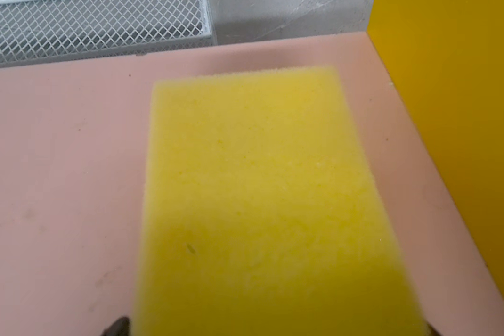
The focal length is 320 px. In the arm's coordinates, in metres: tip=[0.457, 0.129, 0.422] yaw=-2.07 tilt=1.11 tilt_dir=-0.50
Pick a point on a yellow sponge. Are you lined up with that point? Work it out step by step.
Yellow sponge: at (269, 236)
Where the gripper would land if lowered vertically: (267, 335)
Offset right in the image: about 0.000 m
Offset up in the image: about 0.019 m
Image right, in the arm's axes = (cos(yaw), sin(yaw)) = (cos(-2.07), sin(-2.07)) = (-0.479, -0.878)
Image up, in the arm's axes = (-sin(yaw), cos(yaw)) = (0.878, -0.479)
Move = offset right * image right + offset up * image up = 0.000 * (-0.479, -0.878) + 0.019 * (0.878, -0.479) = (0.017, -0.009) m
Goal = tip + move = (0.457, 0.129) + (0.017, -0.009) = (0.474, 0.120) m
Length of the move = sqrt(0.017^2 + (-0.009)^2) = 0.019 m
Lined up (within 0.02 m)? 0.019 < 0.02, so yes
